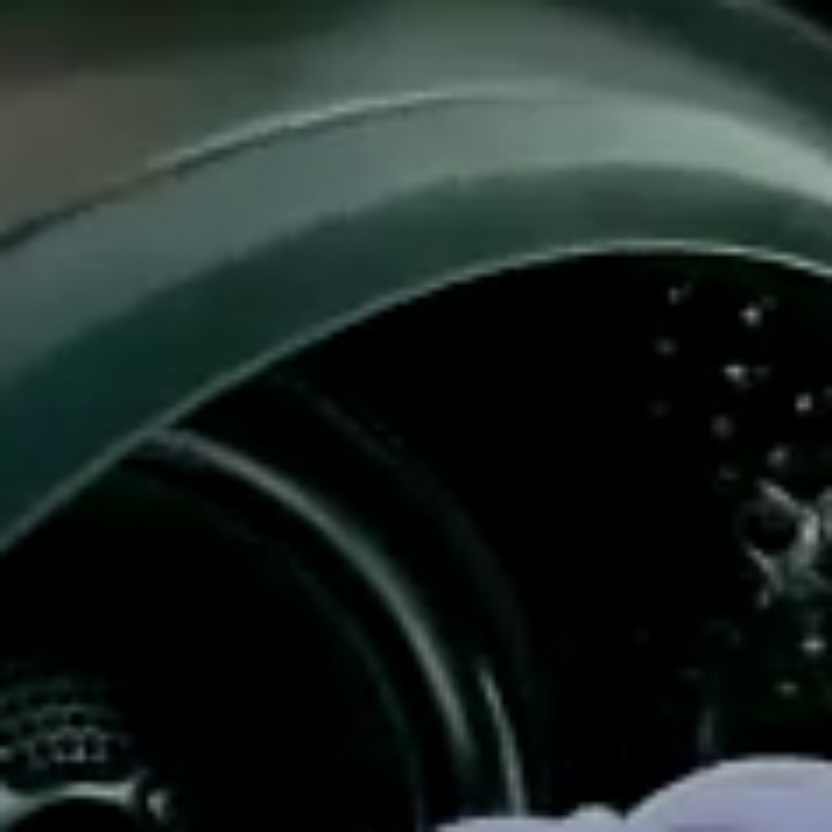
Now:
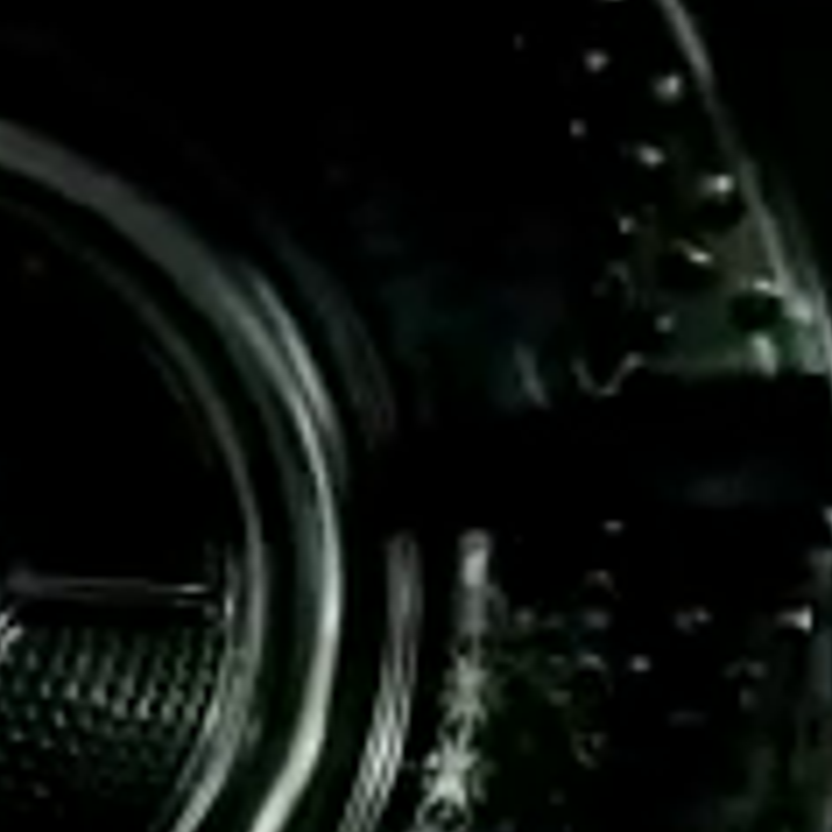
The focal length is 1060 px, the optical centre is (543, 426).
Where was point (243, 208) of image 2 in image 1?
[446, 546]
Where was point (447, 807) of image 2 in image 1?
out of view
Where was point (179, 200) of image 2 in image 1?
[387, 535]
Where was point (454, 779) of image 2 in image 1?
out of view
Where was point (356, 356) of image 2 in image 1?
[540, 697]
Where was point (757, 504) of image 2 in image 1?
out of view
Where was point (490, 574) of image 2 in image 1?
out of view
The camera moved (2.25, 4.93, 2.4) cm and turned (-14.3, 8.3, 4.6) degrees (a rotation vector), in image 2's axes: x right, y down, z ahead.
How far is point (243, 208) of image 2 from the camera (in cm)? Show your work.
Match in image 1: (446, 546)
Lens distortion: too large to triangulate
Depth by eye ≈ 59.0 cm
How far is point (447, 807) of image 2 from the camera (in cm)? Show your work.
Match in image 1: out of view, so can't triangulate
Depth by eye ≈ 61.8 cm
